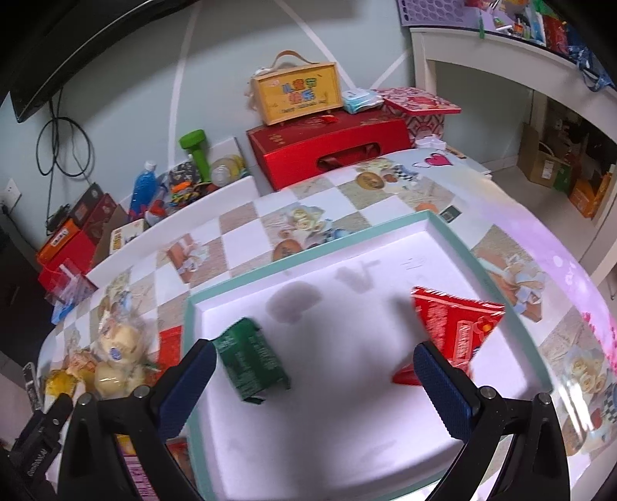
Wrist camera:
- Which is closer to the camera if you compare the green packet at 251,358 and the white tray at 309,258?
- the green packet
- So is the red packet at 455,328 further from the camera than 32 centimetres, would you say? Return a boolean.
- false
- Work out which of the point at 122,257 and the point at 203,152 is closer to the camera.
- the point at 122,257
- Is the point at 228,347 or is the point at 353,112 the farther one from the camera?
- the point at 353,112
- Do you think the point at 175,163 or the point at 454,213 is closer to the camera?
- the point at 454,213
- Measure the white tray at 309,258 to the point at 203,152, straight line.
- approximately 50.4 centimetres
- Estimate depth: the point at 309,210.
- approximately 32.6 centimetres
